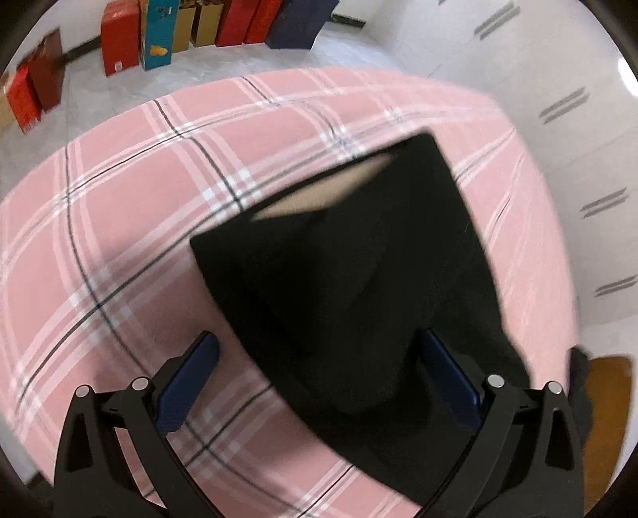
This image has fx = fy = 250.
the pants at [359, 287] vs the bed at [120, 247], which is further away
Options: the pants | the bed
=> the pants
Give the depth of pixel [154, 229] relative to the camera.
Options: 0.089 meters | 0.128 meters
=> 0.089 meters
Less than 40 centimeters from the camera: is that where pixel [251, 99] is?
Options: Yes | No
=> Yes
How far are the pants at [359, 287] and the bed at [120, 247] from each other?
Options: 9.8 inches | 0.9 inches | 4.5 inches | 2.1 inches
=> 4.5 inches
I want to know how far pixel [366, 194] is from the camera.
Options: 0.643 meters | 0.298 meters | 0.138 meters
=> 0.138 meters
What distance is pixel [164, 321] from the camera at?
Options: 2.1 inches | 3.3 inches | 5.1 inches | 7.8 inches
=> 3.3 inches
